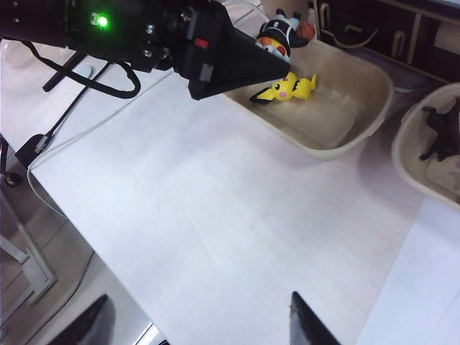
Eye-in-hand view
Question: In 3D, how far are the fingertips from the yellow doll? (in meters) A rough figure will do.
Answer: 0.31 m

